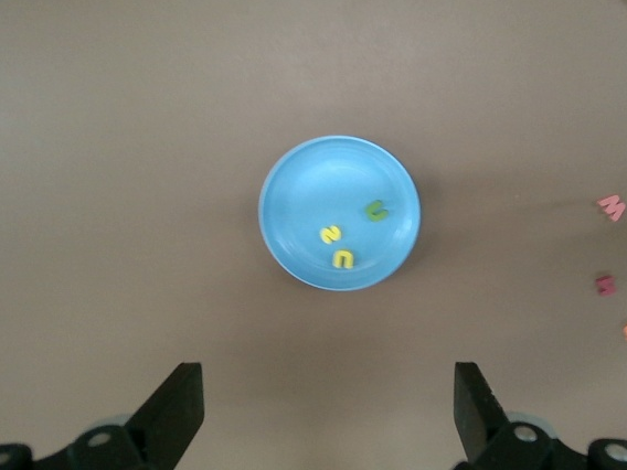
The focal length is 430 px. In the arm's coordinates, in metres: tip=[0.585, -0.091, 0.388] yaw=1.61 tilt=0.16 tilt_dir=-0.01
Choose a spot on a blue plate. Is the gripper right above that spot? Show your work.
Blue plate: pixel (308, 178)
Where the gripper would land: (350, 183)
Offset right in the picture ≈ -0.053 m
Offset up in the picture ≈ 0.008 m
Picture right, in the arm's axes = (cos(yaw), sin(yaw)) = (cos(1.61), sin(1.61)) = (-0.039, 0.999)
Picture up, in the arm's axes = (-sin(yaw), cos(yaw)) = (-0.999, -0.039)
Move = offset right · picture right + offset up · picture up = -0.053 · (-0.039, 0.999) + 0.008 · (-0.999, -0.039) = (-0.006, -0.053) m
Target = tip + move = (0.585, -0.091) + (-0.006, -0.053) = (0.579, -0.144) m
Length of the move = √((-0.006)² + (-0.053)²) = 0.053 m
Lined up (within 0.02 m)? 0.053 ≥ 0.02, so no
